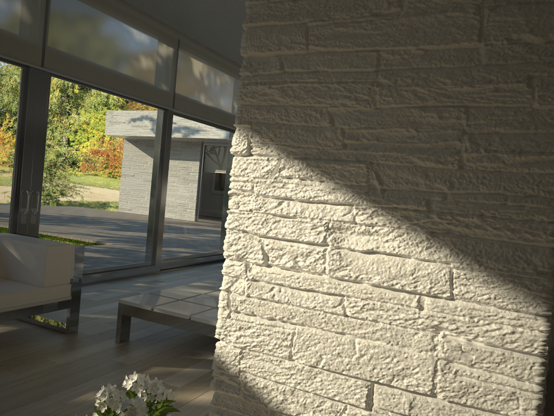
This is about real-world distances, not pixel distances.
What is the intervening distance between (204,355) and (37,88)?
9.51 feet

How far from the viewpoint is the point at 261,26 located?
113cm

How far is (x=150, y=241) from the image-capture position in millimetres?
5999

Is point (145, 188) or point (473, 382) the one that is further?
point (145, 188)

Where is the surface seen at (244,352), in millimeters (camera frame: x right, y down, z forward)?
(-77, 352, 1122)

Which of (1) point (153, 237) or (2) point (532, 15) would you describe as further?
(1) point (153, 237)

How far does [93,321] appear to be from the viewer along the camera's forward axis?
3.81 metres

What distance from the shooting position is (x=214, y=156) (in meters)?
7.26

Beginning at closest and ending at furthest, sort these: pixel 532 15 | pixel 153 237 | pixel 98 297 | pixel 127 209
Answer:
1. pixel 532 15
2. pixel 98 297
3. pixel 127 209
4. pixel 153 237

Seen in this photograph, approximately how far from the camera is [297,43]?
3.54ft

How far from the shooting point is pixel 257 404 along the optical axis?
1.11 m

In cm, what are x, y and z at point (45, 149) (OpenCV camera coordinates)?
(-219, -50, 454)

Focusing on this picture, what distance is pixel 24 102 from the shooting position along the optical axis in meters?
4.31

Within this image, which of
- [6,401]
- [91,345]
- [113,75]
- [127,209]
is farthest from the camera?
[127,209]

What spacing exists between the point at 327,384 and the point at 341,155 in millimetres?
493

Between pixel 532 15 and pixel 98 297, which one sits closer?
pixel 532 15

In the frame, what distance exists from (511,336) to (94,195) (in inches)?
193

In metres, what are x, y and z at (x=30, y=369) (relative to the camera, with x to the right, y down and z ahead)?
(-1.43, 0.97, 2.77)

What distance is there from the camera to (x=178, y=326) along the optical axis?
3.12 meters

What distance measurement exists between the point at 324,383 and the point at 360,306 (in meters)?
0.19

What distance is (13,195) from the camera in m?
4.29

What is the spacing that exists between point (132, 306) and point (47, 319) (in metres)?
0.83

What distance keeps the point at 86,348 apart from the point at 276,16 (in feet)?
9.24
